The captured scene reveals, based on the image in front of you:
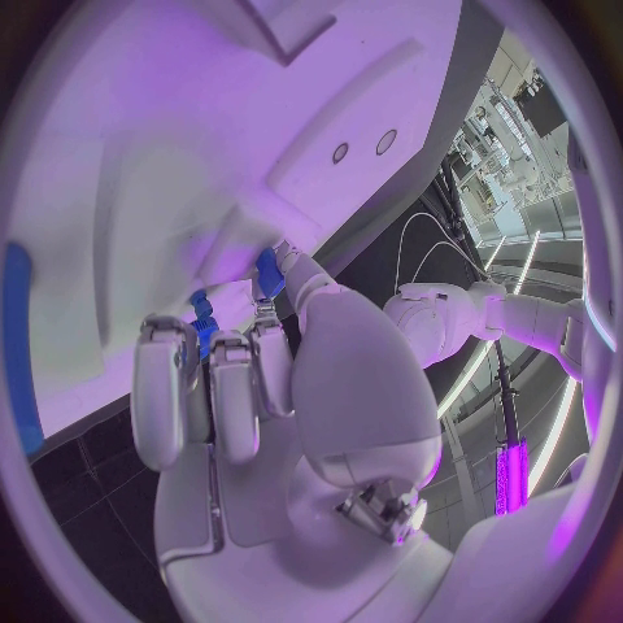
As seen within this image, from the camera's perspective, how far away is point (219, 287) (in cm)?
14.0

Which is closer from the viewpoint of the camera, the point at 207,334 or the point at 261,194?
the point at 261,194

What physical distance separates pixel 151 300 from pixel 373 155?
17.6 centimetres

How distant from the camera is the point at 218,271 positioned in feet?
0.366

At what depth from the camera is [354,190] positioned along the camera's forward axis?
14.6 cm

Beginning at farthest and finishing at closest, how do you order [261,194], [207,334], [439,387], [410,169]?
[439,387] > [410,169] > [207,334] > [261,194]

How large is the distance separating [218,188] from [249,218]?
3.1 cm

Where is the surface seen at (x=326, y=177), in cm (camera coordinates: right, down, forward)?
(1.4, -7.2, 10.4)

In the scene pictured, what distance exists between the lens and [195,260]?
3.58 inches

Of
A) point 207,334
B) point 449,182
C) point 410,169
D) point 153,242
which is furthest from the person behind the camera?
point 449,182

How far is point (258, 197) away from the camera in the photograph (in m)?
0.088

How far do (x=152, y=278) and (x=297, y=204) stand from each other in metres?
0.097

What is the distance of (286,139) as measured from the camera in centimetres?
6.7

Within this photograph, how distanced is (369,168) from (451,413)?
332.4 cm

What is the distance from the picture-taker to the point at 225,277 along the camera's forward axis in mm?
122

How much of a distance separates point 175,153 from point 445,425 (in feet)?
10.643

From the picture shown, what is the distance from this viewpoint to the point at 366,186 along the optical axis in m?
0.153

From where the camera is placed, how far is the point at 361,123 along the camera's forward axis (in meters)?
0.077

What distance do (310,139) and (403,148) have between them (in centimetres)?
12.6

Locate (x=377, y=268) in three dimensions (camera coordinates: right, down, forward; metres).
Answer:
(0.295, -0.142, 0.677)

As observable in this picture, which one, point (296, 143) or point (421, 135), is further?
point (421, 135)

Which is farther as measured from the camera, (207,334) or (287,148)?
(207,334)

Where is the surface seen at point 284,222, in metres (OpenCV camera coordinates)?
(-0.015, -0.053, 0.124)
